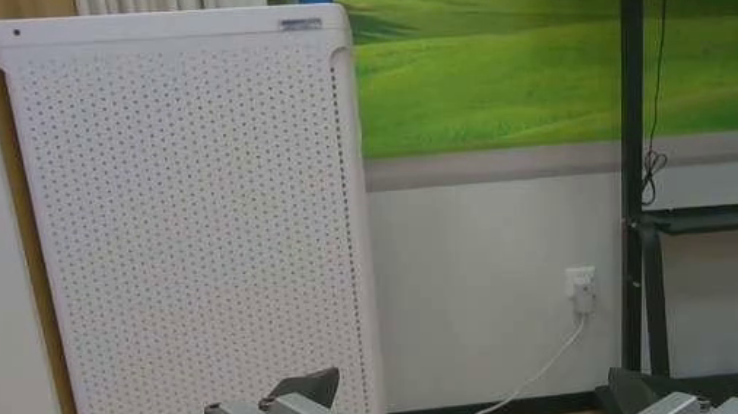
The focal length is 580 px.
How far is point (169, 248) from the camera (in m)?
0.99
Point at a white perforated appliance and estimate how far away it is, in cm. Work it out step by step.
Position in the image: (188, 140)
Endpoints: (53, 294), (368, 250)
Span in pixels = √((368 - 53)² + (294 - 250)²) = 318 px
Physical span ≈ 54.8 cm
Distance from the camera = focal length · physical span / span in pixels = 580 · 54.8 / 318 = 99.9 cm
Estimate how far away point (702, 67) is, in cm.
150.8
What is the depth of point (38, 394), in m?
1.01
